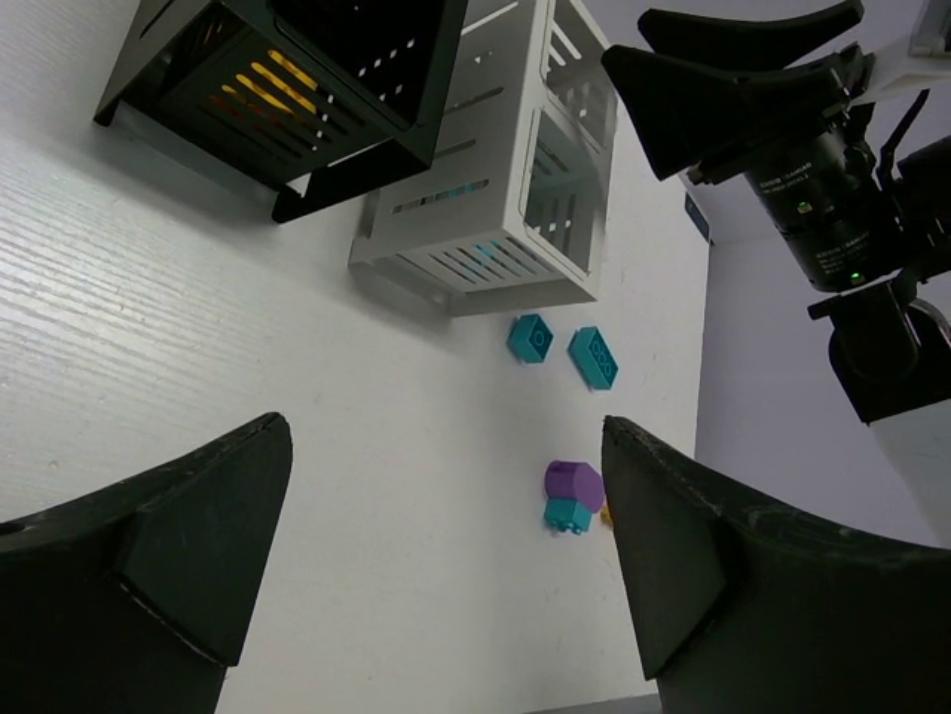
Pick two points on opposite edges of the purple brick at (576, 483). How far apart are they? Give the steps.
Actual size ≈ 3.5 cm
Opposite edges: (571, 498), (583, 463)
Size in pixels = √((583 - 571)² + (498 - 463)²) = 37 px
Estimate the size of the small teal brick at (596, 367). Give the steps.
Actual size ≈ 7.1 cm
Opposite edges: (578, 331), (608, 389)
Size in pixels = √((608 - 578)² + (389 - 331)²) = 65 px
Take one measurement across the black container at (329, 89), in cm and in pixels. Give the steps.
Actual size ≈ 16.3 cm
Opposite edges: (97, 111), (442, 111)
Size in pixels = 442 - 97 = 345 px
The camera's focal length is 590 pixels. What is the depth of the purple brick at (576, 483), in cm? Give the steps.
Depth = focal length × actual size / size in pixels = 590 × 3.5 / 37 = 55.8 cm
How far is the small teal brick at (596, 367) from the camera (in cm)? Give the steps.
Depth = focal length × actual size / size in pixels = 590 × 7.1 / 65 = 64.4 cm
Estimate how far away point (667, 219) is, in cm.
82.0
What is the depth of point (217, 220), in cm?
32.5
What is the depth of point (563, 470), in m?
0.550
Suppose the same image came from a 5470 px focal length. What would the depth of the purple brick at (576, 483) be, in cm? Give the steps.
Depth = focal length × actual size / size in pixels = 5470 × 3.5 / 37 = 517.4 cm
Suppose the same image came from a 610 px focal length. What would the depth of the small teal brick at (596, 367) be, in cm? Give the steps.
Depth = focal length × actual size / size in pixels = 610 × 7.1 / 65 = 66.6 cm
